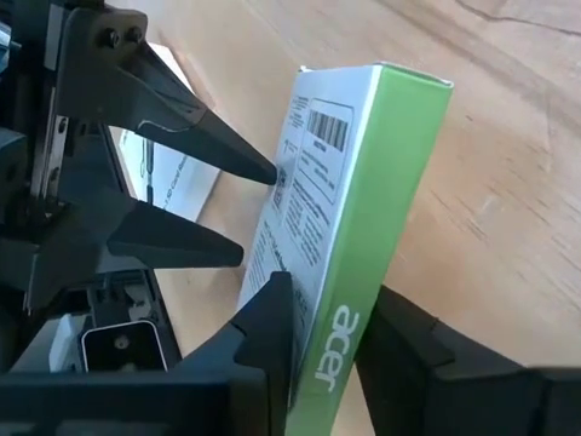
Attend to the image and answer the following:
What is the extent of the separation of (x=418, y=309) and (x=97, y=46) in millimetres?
112

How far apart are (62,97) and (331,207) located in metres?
0.09

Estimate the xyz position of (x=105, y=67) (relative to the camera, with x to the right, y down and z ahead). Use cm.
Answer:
(-5.5, -4.5, 11.7)

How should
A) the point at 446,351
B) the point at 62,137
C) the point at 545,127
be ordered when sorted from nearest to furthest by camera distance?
the point at 446,351
the point at 545,127
the point at 62,137

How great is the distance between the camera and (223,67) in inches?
7.59

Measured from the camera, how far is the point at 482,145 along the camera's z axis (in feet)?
0.32

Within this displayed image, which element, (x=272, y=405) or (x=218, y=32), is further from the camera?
(x=218, y=32)

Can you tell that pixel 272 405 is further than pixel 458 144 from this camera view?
No

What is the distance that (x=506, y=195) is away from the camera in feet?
0.31

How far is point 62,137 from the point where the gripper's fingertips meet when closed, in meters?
0.10

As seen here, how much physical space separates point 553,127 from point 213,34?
16.8cm

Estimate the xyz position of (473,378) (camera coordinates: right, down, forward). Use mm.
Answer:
(22, 19, 47)

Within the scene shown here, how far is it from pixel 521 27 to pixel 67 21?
0.384 ft

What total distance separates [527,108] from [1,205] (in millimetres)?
144

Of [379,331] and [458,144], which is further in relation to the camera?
[458,144]

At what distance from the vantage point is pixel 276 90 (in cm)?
16.1

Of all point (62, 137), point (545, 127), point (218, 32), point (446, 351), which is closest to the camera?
point (446, 351)

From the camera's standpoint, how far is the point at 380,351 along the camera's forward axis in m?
0.08

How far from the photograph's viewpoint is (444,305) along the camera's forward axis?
0.10 m

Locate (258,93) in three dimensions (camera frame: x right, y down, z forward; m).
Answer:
(-0.014, -0.054, 0.170)

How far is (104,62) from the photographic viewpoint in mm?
116

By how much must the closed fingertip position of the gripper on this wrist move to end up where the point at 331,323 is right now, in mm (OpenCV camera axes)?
(-2, 2, -31)

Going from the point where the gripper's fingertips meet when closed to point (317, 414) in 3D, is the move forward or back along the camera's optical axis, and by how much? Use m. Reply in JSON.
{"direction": "back", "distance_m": 0.026}

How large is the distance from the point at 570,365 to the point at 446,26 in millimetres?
88

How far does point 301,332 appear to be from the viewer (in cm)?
8.2

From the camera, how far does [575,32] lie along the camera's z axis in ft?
0.28

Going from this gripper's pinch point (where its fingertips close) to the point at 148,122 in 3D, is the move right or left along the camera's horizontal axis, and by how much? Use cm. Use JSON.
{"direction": "left", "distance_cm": 5.7}
